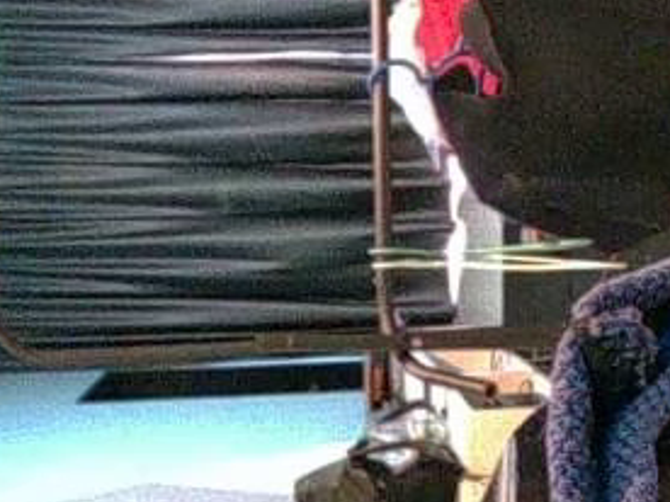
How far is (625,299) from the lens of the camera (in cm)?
9.0

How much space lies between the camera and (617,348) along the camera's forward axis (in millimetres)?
84

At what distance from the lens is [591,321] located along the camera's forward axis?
0.086 meters

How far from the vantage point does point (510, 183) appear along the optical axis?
39.20 inches

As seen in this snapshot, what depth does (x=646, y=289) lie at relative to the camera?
0.092 metres
